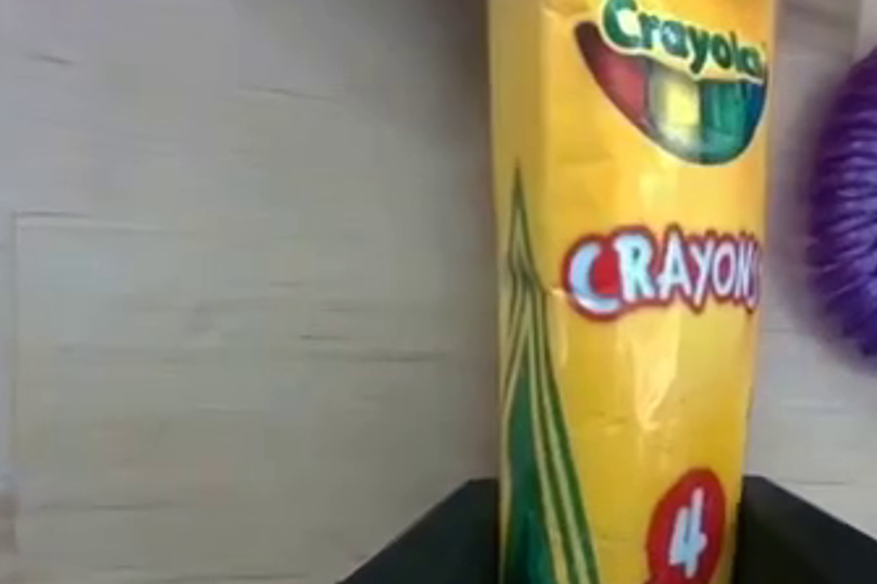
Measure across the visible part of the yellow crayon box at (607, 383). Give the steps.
Physical span ≈ 2.9 cm
Edge pixels: (498, 383), (752, 384)
Span in the image = √((752 − 498)² + (384 − 383)²) = 254 px
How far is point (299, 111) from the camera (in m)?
0.102
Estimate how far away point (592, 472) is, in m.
0.088
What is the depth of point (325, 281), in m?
0.106
